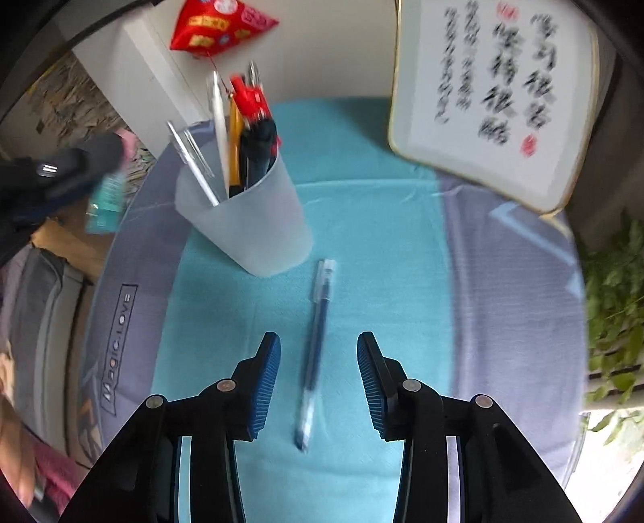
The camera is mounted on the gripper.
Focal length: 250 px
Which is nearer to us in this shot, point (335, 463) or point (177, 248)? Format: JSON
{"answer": "point (335, 463)"}

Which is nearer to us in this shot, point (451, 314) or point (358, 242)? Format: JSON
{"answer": "point (451, 314)"}

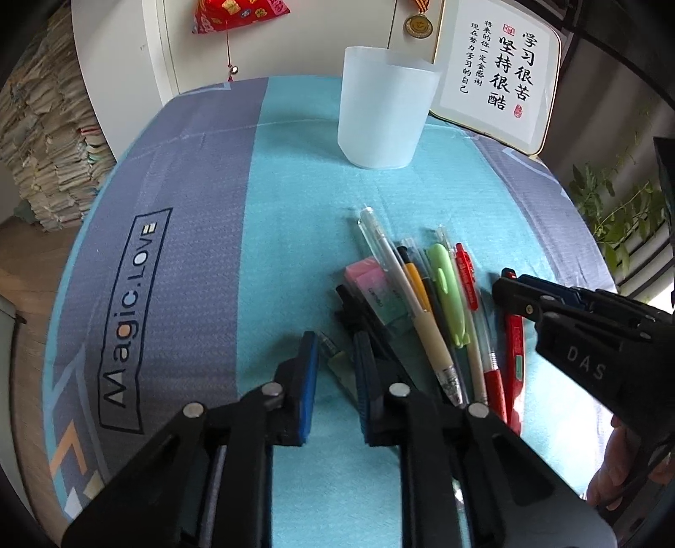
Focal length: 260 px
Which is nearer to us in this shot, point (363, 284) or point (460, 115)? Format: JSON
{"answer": "point (363, 284)"}

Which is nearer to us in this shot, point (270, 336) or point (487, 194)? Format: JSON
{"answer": "point (270, 336)"}

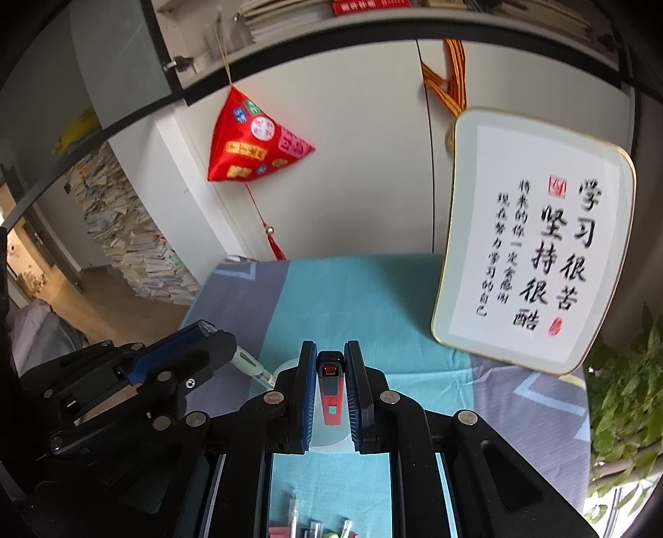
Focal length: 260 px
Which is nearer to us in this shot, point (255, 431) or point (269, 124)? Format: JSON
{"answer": "point (255, 431)"}

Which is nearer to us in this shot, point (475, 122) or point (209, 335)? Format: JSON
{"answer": "point (209, 335)"}

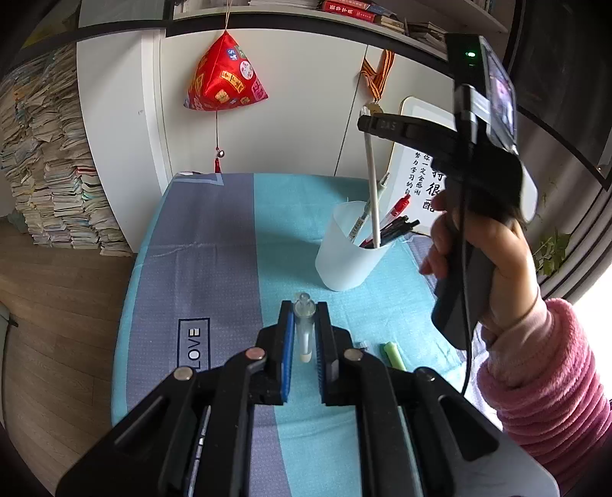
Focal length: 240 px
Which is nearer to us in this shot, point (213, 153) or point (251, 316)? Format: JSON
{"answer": "point (251, 316)"}

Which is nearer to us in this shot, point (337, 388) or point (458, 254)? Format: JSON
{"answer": "point (337, 388)"}

